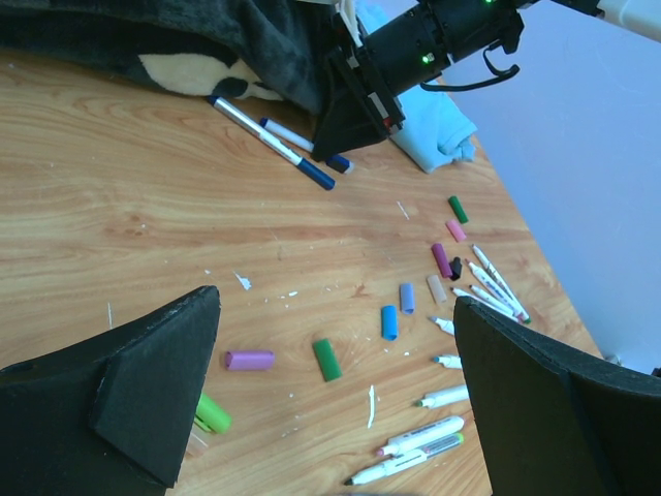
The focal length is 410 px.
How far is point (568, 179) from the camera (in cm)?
74.9
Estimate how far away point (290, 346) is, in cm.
29.5
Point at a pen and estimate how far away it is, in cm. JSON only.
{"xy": [221, 103], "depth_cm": 36.1}
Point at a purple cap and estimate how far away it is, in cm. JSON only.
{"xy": [238, 359], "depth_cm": 25.4}
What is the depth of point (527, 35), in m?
0.784
